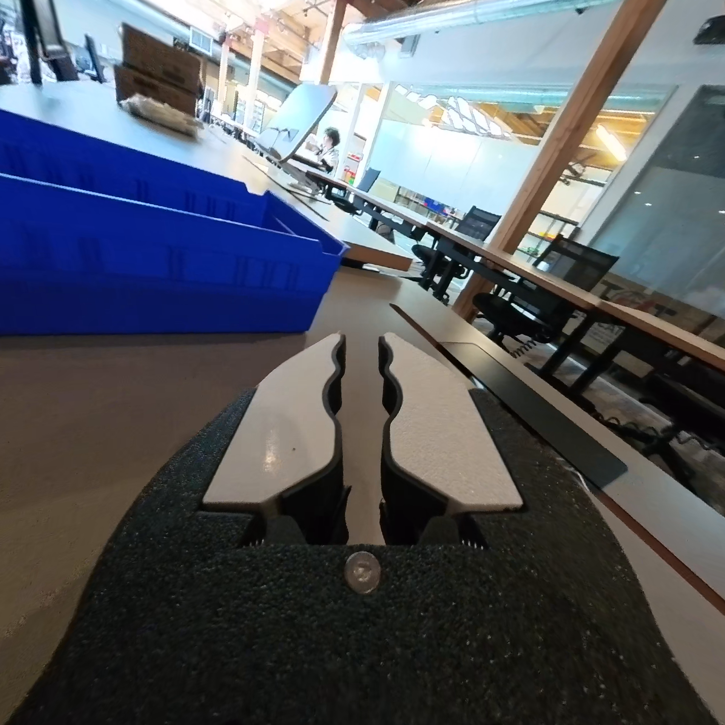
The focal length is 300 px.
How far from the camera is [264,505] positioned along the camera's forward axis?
0.203 ft

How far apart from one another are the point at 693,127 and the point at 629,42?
1.353 m

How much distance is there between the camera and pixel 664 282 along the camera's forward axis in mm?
2840

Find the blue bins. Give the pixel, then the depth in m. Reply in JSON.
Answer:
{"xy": [157, 274], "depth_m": 0.222}

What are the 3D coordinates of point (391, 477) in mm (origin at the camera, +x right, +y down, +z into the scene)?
(7, 26, 69)

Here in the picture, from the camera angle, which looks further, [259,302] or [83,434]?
[259,302]

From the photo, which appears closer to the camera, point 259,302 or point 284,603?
point 284,603

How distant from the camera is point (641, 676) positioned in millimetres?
41

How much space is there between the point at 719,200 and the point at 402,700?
412.2 centimetres

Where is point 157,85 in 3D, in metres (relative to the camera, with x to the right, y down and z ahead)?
(-0.862, -1.165, 1.278)

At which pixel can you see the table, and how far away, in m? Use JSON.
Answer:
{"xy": [118, 392], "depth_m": 0.196}

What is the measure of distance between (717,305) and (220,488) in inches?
156.51

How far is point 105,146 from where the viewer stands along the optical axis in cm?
29.9

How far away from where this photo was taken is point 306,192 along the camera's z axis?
1.005 metres

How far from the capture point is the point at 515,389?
420 millimetres

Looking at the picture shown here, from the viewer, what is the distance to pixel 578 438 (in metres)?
0.369

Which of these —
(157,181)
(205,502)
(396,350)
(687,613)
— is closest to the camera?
(205,502)

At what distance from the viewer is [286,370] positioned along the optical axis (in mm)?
102

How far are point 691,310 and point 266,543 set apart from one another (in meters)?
4.039
